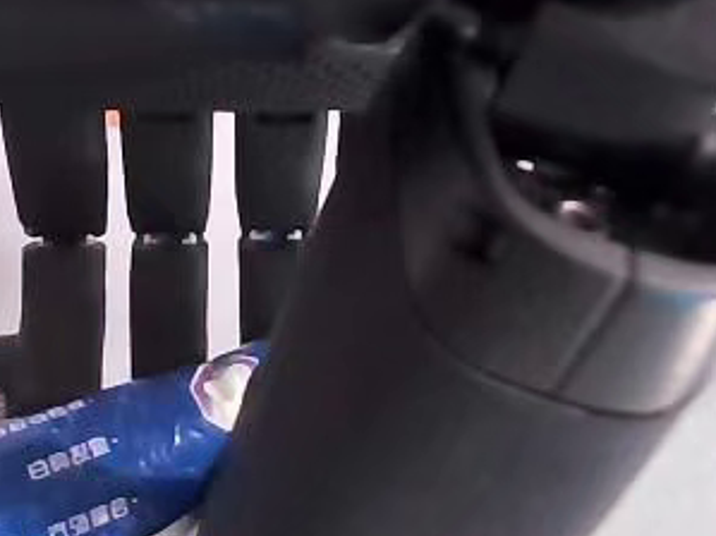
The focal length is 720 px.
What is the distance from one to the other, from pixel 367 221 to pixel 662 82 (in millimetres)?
23

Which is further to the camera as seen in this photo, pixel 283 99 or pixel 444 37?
pixel 283 99

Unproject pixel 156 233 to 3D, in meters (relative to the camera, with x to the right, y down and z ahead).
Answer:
(-0.041, -0.007, 0.145)

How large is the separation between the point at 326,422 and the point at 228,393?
38 millimetres

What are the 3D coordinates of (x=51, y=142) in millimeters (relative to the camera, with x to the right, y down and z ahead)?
(-53, -22, 121)

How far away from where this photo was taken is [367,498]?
62 mm

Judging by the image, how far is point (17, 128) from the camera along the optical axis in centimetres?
12.1

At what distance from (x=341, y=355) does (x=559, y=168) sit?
0.88 inches

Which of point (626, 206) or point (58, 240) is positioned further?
point (58, 240)

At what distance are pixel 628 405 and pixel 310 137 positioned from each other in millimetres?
88

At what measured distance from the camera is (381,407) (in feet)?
0.192

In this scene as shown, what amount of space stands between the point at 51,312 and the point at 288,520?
3.16 inches

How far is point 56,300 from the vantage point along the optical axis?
12.8cm

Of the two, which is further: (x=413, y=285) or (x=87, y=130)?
(x=87, y=130)

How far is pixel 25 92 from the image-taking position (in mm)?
85

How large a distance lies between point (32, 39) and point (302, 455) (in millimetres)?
46

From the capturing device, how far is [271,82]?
0.328 feet

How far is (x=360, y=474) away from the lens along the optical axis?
0.202 feet

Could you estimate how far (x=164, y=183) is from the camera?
0.459ft

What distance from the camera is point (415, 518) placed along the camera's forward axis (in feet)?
0.201

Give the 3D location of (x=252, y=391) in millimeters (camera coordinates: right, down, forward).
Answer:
(-11, 13, 73)
